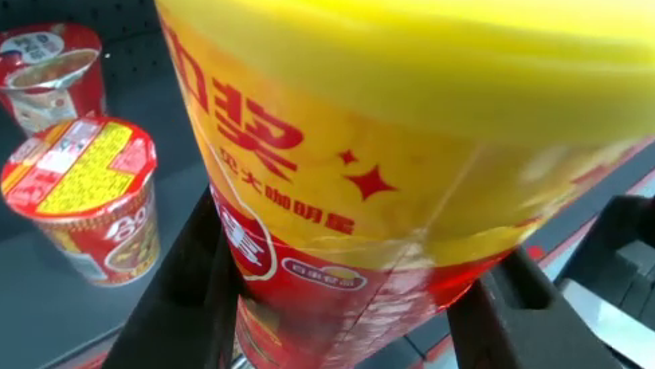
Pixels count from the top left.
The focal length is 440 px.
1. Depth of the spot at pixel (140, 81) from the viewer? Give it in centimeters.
roughly 49.5 centimeters
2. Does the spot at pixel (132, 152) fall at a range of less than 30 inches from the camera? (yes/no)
yes
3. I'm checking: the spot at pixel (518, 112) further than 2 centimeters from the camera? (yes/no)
yes
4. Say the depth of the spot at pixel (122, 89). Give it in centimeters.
roughly 48.1 centimeters
